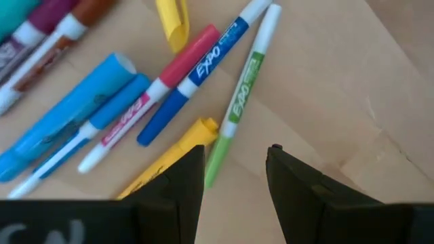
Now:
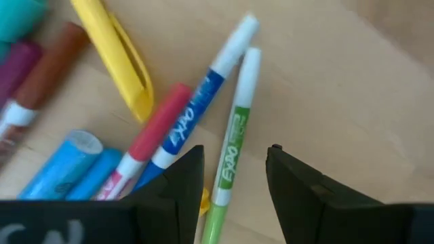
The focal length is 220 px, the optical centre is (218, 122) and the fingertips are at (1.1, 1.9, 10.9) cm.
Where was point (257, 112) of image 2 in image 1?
[269, 59]
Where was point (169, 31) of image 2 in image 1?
out of view
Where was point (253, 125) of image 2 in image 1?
[265, 71]
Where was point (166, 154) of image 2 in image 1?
[191, 84]
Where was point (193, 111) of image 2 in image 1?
[219, 49]
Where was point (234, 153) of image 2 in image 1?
[246, 92]
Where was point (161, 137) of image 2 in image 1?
[189, 68]
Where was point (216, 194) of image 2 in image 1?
[225, 126]
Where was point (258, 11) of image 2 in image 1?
out of view
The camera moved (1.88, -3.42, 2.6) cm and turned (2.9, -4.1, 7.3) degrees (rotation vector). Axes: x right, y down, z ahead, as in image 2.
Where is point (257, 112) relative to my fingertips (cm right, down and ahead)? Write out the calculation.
Same point in image 1: (269, 59)
Lens distortion: small
Without the rotation = (269, 59) rotated by (-2.9, 4.1, -7.3) degrees = (277, 63)
Parallax in y = 63 - 112 = -49 px
Pixels from centre = 63 - 122 = -59 px
Depth = (focal length * move down - pixels from centre * move ahead) / parallax = (220 * (-3.42) - (-59) * 2.6) / (-49) = (-752.4 - (-153.4)) / (-49) = -599 / (-49) = 12.2 cm
Right of the camera = (x - centre x) * depth / focal length = (257 - 218) * 12.2 / 220 = 2.2 cm
Down from the camera = (y - centre y) * depth / focal length = (112 - 122) * 12.2 / 220 = -0.6 cm
Offset = (right, down, depth) - fingertips = (2.2, -0.6, 12.2) - (1.1, 1.9, 10.9) = (1.1, -2.5, 1.3) cm
Is that point where the fingertips would close? no
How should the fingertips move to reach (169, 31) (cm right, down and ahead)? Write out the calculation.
Same point in image 1: out of view, so can't triangulate
Estimated depth ~ 11.4 cm
Right of the camera = (x - centre x) * depth / focal length = (169 - 218) * 11.4 / 220 = -2.5 cm
Down from the camera = (y - centre y) * depth / focal length = (31 - 122) * 11.4 / 220 = -4.7 cm
Offset = (right, down, depth) - fingertips = (-2.5, -4.7, 11.4) - (1.1, 1.9, 10.9) = (-3.6, -6.6, 0.5) cm
Is that point where the fingertips would close? no
